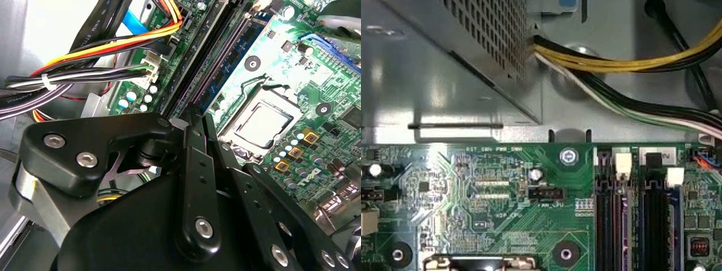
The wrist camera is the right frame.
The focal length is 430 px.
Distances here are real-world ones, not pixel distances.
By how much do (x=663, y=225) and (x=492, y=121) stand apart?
0.086 metres

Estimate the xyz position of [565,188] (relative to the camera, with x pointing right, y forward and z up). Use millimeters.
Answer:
(11, 191, -24)

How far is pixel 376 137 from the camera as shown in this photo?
0.687 ft

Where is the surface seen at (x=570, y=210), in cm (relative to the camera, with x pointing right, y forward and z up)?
(1.3, 19.0, -3.3)

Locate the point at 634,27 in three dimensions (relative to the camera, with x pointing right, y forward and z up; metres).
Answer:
(0.044, 0.204, 0.051)

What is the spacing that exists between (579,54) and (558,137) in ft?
0.139

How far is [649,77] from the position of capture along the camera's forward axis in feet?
0.646

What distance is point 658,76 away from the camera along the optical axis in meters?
0.197

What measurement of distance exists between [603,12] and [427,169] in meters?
0.109

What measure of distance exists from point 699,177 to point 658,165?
0.023 metres

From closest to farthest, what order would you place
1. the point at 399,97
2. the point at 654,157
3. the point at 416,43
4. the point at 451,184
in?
the point at 416,43
the point at 399,97
the point at 654,157
the point at 451,184

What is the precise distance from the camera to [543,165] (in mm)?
194

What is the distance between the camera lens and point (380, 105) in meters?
0.151

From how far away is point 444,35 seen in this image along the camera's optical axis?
0.261 ft

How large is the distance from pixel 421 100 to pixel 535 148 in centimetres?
6.8

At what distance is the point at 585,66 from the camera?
175mm

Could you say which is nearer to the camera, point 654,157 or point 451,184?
point 654,157

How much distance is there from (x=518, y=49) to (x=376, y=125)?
9.0 centimetres

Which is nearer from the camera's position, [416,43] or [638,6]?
[416,43]

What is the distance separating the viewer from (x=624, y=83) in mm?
196

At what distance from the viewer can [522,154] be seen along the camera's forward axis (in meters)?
0.196

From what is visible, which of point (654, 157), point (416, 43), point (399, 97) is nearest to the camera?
point (416, 43)
